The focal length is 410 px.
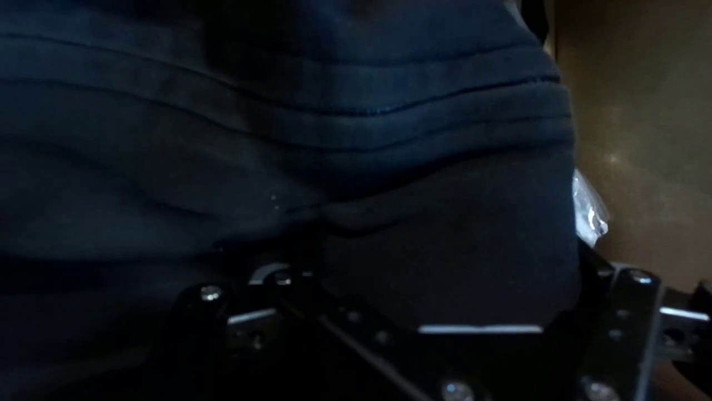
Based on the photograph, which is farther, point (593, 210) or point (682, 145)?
point (593, 210)

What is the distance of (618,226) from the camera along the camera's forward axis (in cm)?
27.5

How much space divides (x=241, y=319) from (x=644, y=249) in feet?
0.85

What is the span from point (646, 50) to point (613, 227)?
114 mm

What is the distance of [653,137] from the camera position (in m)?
0.24

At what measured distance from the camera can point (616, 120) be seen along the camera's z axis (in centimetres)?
26.4

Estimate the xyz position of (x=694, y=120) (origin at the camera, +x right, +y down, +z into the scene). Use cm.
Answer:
(17.4, -4.2, 21.1)

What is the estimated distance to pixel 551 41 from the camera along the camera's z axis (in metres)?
0.31

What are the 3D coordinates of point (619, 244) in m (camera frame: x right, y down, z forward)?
(0.177, 0.029, 0.276)

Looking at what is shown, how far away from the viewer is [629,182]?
0.26 m

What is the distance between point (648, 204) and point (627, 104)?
62 mm

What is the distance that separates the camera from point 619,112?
26.0cm

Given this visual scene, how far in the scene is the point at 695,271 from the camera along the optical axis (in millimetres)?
223

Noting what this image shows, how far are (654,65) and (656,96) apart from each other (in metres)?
0.02

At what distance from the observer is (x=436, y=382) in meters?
0.07

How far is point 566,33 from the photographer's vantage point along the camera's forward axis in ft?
0.99

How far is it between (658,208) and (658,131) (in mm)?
45

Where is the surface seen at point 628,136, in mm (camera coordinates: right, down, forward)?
(168, -41, 255)

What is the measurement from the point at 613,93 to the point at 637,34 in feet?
0.12

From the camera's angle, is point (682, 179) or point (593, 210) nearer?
point (682, 179)
